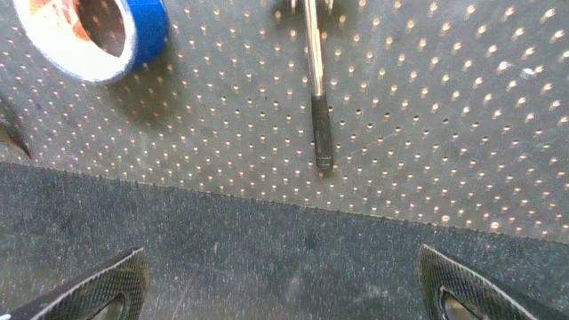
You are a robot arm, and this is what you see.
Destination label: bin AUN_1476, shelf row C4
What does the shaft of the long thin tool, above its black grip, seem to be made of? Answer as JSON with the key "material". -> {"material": "metal"}
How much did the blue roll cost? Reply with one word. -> Unknown
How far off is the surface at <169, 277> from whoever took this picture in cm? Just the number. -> 28
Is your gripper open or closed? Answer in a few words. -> It is open
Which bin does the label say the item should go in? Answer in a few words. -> Bin AUN_1476
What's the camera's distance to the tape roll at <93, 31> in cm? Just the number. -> 26
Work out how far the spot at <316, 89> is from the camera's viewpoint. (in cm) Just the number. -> 25
